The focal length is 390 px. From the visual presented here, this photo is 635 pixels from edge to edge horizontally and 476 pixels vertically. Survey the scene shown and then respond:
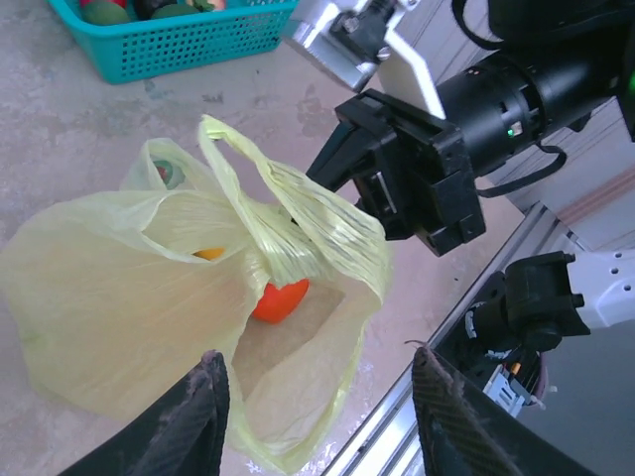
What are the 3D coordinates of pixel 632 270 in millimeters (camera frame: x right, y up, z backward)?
(289, -31, -346)

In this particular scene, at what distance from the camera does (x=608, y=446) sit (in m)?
0.489

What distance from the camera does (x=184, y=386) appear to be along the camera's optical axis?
0.248 feet

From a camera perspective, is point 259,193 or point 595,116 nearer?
point 259,193

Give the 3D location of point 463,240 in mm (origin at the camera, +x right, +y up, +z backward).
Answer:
(76, -3, -196)

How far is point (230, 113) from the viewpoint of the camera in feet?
1.774

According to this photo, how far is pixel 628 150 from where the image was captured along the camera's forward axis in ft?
1.845

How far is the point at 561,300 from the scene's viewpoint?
37.1 cm

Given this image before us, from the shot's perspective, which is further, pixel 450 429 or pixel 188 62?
pixel 188 62

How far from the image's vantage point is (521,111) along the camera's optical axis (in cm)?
19.6

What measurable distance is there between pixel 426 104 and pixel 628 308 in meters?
0.311

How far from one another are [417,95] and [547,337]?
1.055 ft

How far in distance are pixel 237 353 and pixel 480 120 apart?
31.2 cm

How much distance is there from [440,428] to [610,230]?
721 millimetres

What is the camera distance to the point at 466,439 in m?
0.067

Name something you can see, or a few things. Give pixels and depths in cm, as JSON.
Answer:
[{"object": "green light", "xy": [511, 131], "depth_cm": 19.8}]

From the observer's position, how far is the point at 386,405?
41.7cm

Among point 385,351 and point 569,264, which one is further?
point 385,351
